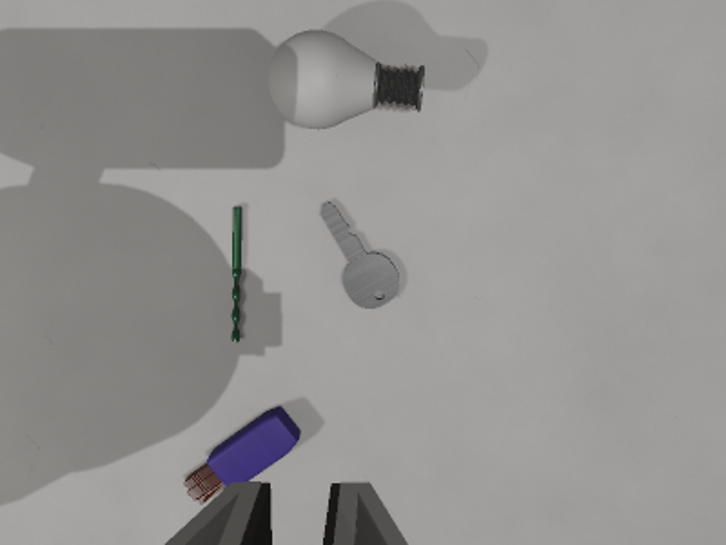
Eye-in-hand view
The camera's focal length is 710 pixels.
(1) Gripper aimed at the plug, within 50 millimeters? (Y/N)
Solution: N
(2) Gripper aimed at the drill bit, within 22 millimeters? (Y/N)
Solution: N
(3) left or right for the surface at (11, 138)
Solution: left
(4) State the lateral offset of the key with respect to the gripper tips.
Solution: 3 millimeters right
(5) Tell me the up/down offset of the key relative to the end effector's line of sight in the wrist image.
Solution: 1 millimeter up
